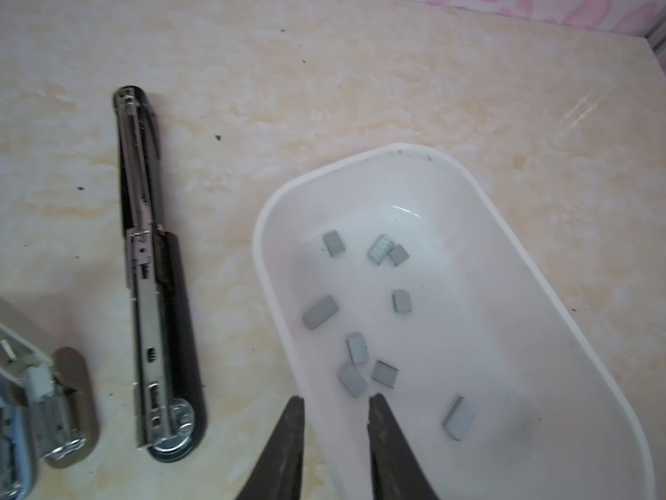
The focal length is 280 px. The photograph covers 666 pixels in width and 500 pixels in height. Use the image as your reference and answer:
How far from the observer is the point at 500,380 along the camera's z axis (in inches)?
8.44

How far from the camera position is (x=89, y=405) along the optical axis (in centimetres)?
18.8

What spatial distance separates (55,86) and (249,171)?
219 millimetres

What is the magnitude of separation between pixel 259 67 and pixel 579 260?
379mm

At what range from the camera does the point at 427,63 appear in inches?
13.55

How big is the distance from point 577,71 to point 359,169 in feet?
1.238

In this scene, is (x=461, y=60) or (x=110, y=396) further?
(x=461, y=60)

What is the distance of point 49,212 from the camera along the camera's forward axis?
237 mm

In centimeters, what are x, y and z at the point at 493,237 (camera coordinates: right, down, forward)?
(11.4, -0.8, 19.9)

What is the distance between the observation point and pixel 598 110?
0.340 meters

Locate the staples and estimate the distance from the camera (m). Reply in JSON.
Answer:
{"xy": [401, 301], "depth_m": 0.227}

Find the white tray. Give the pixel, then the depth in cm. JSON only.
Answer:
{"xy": [370, 173], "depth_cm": 21.5}

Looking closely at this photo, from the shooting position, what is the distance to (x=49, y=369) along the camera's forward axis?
0.177m

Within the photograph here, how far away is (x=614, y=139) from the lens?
324 mm

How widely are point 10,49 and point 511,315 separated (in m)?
0.536

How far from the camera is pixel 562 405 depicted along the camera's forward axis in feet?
0.614

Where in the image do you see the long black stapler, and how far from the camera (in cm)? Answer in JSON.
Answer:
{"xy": [155, 303], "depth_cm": 19.2}

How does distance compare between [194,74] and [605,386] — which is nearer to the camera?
[605,386]

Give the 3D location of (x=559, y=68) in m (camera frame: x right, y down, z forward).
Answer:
(0.295, -0.222, 0.363)

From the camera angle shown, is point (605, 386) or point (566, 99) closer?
point (605, 386)
